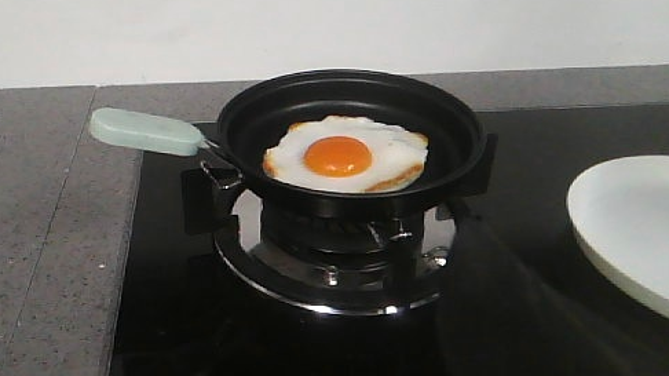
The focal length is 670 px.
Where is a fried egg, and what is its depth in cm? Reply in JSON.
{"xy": [346, 156], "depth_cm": 41.5}
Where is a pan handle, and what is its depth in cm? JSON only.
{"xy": [145, 130], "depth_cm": 37.8}
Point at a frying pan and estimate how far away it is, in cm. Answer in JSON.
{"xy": [255, 135], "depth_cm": 46.7}
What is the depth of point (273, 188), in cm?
38.0
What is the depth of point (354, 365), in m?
0.367
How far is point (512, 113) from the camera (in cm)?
63.7
